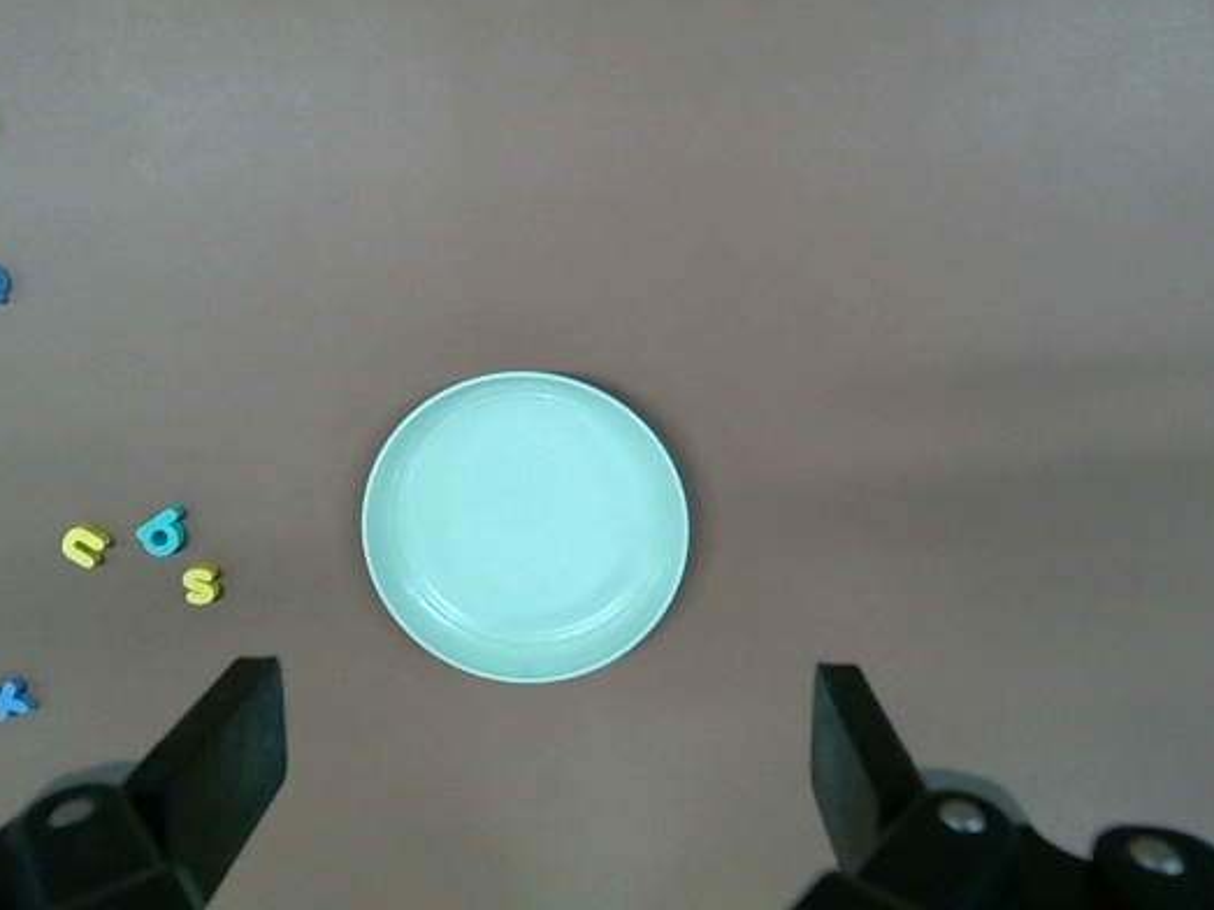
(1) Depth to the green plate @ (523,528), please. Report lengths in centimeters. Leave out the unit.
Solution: 56.6
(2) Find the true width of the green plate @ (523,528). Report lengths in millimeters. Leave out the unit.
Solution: 201
